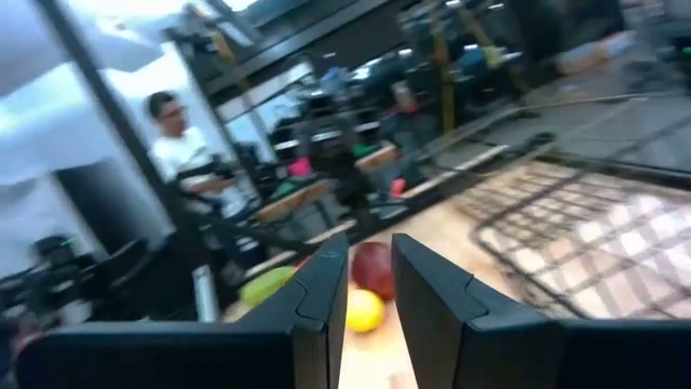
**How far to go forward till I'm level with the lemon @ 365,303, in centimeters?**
26.9

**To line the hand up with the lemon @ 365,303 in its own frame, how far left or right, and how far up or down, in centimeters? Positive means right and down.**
1.5, 22.8

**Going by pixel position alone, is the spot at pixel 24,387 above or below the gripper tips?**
below

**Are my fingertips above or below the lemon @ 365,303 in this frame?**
above

